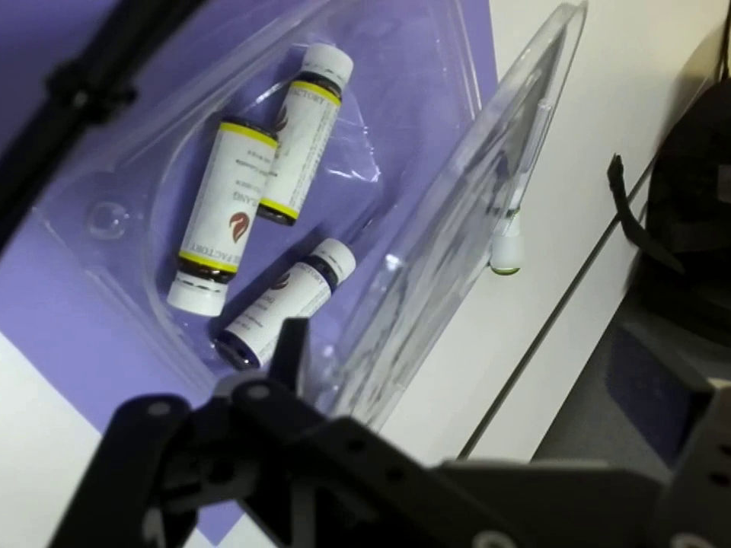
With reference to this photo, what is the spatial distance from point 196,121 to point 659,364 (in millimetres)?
189

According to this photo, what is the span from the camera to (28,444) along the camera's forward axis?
20.9 centimetres

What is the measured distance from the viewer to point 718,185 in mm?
701

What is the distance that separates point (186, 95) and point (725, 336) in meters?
0.735

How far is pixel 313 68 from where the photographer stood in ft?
0.814

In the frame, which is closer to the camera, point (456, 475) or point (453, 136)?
point (456, 475)

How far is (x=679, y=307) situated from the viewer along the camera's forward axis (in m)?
0.753

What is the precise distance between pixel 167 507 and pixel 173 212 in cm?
15.5

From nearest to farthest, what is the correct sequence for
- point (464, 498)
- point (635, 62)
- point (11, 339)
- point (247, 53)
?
1. point (464, 498)
2. point (11, 339)
3. point (247, 53)
4. point (635, 62)

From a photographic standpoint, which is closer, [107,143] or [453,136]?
[107,143]

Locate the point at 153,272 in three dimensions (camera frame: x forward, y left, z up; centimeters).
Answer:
(23.1, 8.8, 0.1)

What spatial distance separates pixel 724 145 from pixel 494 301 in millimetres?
454

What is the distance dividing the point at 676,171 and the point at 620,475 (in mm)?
766

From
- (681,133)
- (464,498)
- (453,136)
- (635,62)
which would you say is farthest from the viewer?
(681,133)

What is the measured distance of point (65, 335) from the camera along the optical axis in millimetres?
209

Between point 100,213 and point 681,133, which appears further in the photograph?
point 681,133

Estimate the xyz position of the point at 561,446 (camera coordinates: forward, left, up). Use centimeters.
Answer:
(69.9, -24.4, -21.5)

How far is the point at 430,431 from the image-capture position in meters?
0.454

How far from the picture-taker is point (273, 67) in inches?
9.91

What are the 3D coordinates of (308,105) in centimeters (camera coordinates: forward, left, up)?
(24.3, 2.5, 7.3)

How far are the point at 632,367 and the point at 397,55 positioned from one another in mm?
225

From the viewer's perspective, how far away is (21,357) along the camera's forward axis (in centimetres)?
20.0

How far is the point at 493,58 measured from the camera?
0.386 metres
